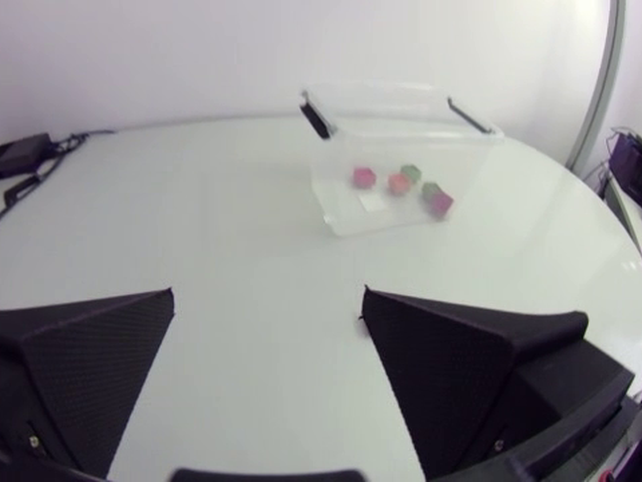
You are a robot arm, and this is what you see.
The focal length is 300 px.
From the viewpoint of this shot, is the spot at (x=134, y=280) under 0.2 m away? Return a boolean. False
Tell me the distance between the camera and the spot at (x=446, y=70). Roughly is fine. It's about 0.70 m away.
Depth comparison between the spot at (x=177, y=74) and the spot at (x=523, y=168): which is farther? The spot at (x=523, y=168) is the farther one.
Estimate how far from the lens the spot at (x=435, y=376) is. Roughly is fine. Estimated at 0.07 m.
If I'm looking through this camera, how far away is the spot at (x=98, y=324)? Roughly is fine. The spot at (x=98, y=324) sits about 0.05 m away.
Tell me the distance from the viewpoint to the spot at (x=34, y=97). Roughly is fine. 0.44 m or so.
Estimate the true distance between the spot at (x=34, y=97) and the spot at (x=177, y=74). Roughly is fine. ~0.42 m
